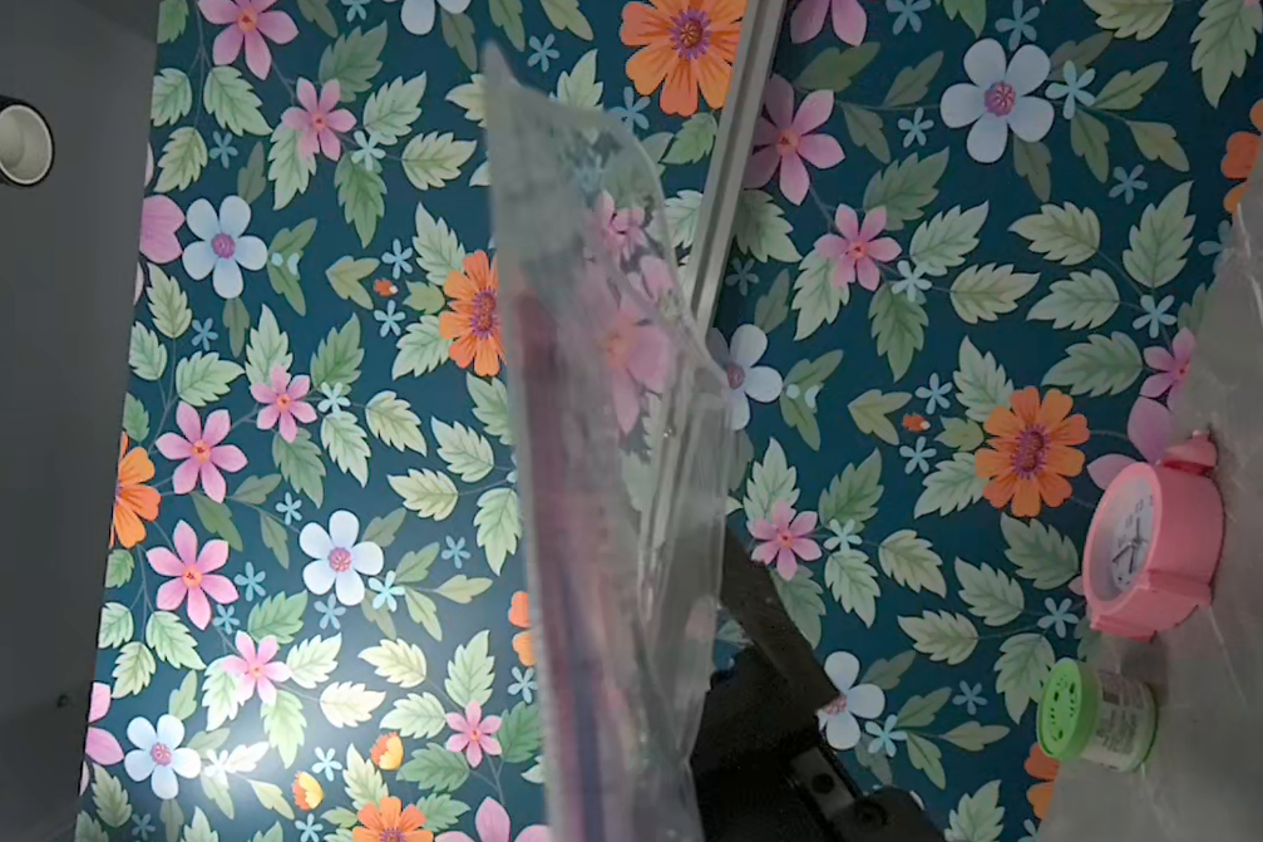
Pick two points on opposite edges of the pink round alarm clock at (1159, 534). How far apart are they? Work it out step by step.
Real span ≈ 8.9 cm
Opposite edges: (1092, 521), (1220, 546)
Apparent span = sqrt((1220 - 1092)^2 + (546 - 521)^2) = 130 px
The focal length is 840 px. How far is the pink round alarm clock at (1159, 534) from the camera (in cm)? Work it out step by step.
Distance from the camera = focal length * real span / apparent span = 840 * 8.9 / 130 = 57.5 cm
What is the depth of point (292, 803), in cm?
95.0
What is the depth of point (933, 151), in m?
0.71
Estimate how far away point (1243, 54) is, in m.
0.66
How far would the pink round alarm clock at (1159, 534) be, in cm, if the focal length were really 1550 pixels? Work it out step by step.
Distance from the camera = focal length * real span / apparent span = 1550 * 8.9 / 130 = 106.1 cm
